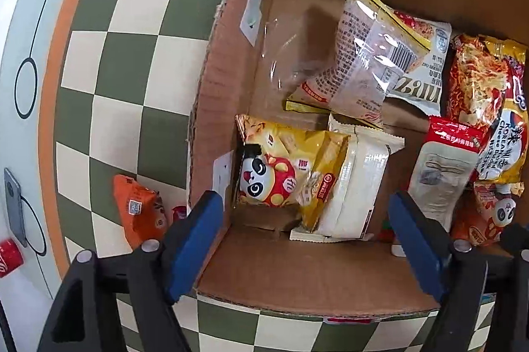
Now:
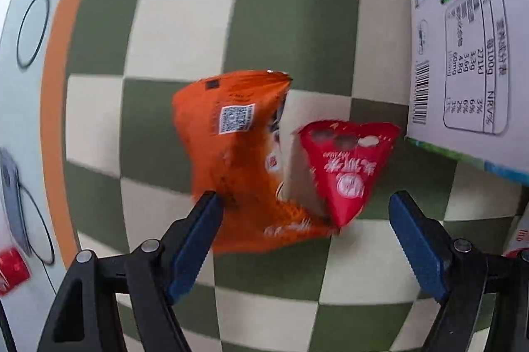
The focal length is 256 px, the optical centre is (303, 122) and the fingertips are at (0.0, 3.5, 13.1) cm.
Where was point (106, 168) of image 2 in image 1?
[83, 204]
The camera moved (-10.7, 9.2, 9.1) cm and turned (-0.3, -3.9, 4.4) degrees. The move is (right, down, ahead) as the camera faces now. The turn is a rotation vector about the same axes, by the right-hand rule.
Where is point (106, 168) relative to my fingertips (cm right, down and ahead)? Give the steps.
Match in image 1: (83, 204)
Lens distortion: too large to triangulate
Depth by eye ≈ 16.2 cm
Right of the camera ≈ -16.3 cm
Down from the camera ≈ 3.8 cm
Offset = (right, down, depth) - fingertips = (-16.3, 3.8, 16.2) - (0.0, 3.5, 13.1) = (-16.3, 0.3, 3.1) cm
Between the fingers? no
